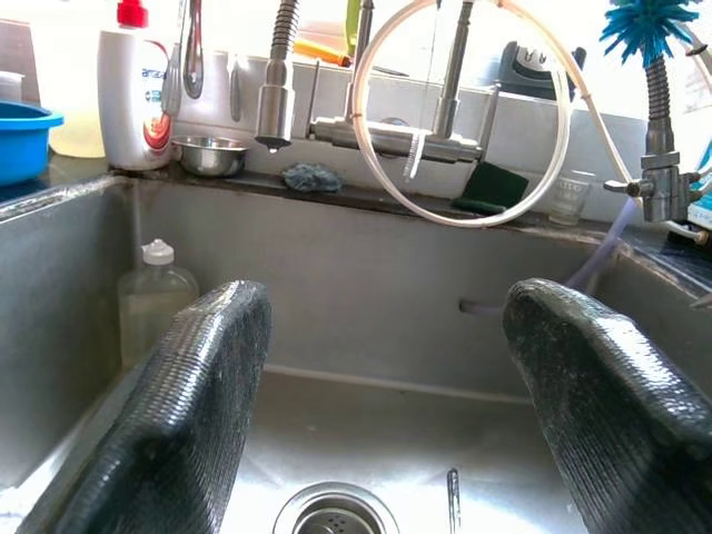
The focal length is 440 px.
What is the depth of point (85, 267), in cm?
41.0
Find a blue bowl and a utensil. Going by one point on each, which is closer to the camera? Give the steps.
Blue bowl: at (26, 125), depth ~ 33.5 cm
Utensil: at (204, 155), depth ~ 47.0 cm
Depths: 33.5 < 47.0
Closer: blue bowl
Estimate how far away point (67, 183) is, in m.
0.396
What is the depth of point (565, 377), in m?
0.076
